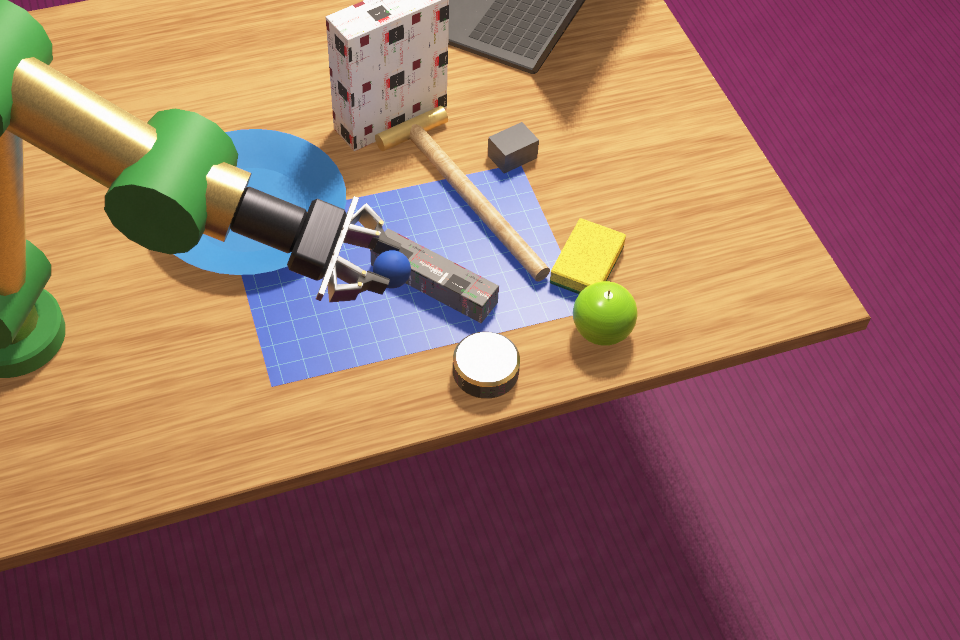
please estimate depth for pixel (363, 234)
A) 88 cm B) 137 cm C) 214 cm D) 335 cm
=> B) 137 cm
How far from the box at (386, 65) is pixel (363, 234)?
A) 52 cm B) 29 cm
=> A) 52 cm
The sponge at (587, 256) or pixel (710, 489), which one's closer?
A) pixel (710, 489) B) the sponge at (587, 256)
=> B) the sponge at (587, 256)
what depth is the block at (513, 147) at
A) 187 cm B) 372 cm C) 741 cm D) 1475 cm
=> A) 187 cm
